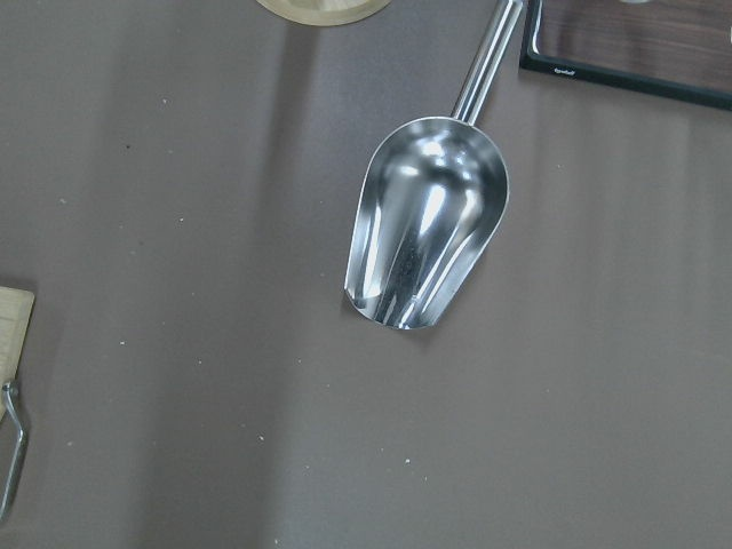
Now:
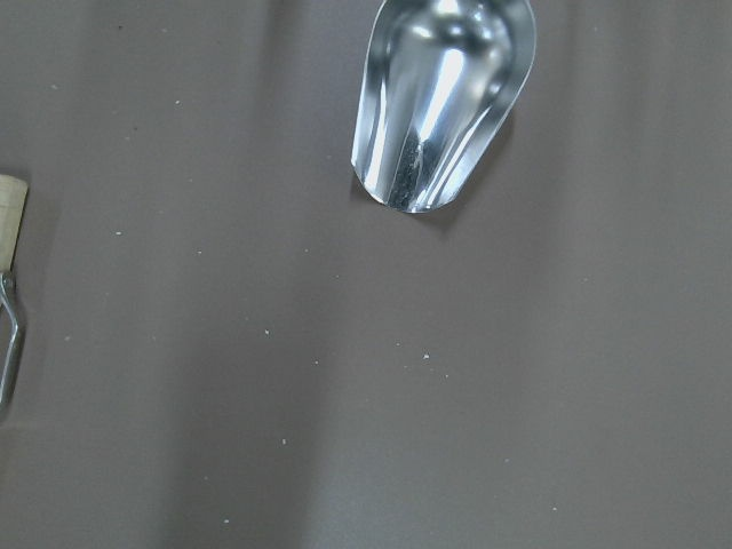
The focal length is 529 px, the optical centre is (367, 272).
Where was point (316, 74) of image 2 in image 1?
[311, 198]
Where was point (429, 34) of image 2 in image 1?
[417, 172]
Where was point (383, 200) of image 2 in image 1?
[371, 317]
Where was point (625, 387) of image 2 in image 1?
[581, 487]
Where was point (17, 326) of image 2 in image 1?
[22, 432]
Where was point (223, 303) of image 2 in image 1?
[221, 410]
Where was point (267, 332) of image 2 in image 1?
[261, 437]
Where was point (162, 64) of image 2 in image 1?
[168, 183]
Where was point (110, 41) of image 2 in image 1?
[118, 159]
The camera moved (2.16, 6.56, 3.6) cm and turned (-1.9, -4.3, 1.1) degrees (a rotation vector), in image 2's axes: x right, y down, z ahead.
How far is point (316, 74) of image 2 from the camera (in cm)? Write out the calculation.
In image 1: (311, 198)
Lens distortion: small
Corrected for the turn = (311, 198) rotated by (1.9, 4.3, -1.1) degrees = (349, 181)
Parallax in y = 181 − 74 = 107 px
Pixels from centre = 181 − 272 = -91 px
Depth = (focal length × move down − pixels from centre × move ahead) ÷ parallax = (529 × 6.56 − (-91) × 3.6) ÷ 107 = (3470.24 − (-327.6)) ÷ 107 = 3797.84 ÷ 107 = 35.5 cm
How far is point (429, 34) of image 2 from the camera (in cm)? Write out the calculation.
In image 1: (417, 172)
Lens distortion: small
Corrected for the turn = (417, 172) rotated by (1.9, 4.3, -1.1) degrees = (456, 151)
Parallax in y = 151 − 34 = 117 px
Pixels from centre = 151 − 272 = -121 px
Depth = (focal length × move down − pixels from centre × move ahead) ÷ parallax = (529 × 6.56 − (-121) × 3.6) ÷ 117 = (3470.24 − (-435.6)) ÷ 117 = 3905.84 ÷ 117 = 33.4 cm
